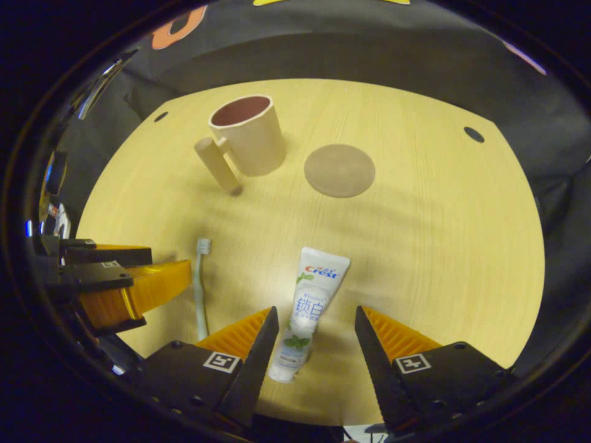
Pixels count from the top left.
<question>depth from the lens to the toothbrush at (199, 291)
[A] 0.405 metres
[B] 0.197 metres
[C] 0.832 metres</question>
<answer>[B] 0.197 metres</answer>
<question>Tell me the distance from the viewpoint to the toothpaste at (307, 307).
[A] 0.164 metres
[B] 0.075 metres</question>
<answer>[A] 0.164 metres</answer>
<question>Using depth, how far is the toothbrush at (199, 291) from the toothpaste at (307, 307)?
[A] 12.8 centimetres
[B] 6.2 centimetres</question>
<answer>[A] 12.8 centimetres</answer>
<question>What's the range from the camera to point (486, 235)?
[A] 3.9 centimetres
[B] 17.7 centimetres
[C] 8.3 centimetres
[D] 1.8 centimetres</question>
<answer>[B] 17.7 centimetres</answer>
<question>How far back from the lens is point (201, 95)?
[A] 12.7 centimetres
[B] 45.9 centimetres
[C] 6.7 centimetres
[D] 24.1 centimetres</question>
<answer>[B] 45.9 centimetres</answer>
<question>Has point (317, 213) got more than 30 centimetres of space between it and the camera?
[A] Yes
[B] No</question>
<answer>[B] No</answer>
